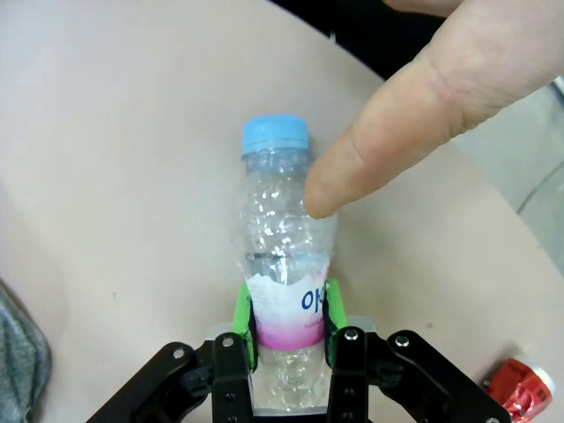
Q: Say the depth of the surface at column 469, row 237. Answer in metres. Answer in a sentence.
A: The z-distance from the camera to the surface at column 469, row 237 is 0.172 metres.
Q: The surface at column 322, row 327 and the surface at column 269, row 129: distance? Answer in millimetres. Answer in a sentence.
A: In the real scene, the surface at column 322, row 327 and the surface at column 269, row 129 are separated by 85 millimetres, point to point.
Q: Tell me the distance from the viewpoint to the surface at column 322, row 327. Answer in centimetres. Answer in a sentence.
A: In camera coordinates, the surface at column 322, row 327 has a depth of 12.8 centimetres.
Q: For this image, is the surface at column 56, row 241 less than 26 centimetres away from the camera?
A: Yep
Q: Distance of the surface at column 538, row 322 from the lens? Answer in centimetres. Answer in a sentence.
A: The surface at column 538, row 322 sits 17.3 centimetres from the camera.
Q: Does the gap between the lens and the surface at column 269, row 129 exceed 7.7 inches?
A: Nope
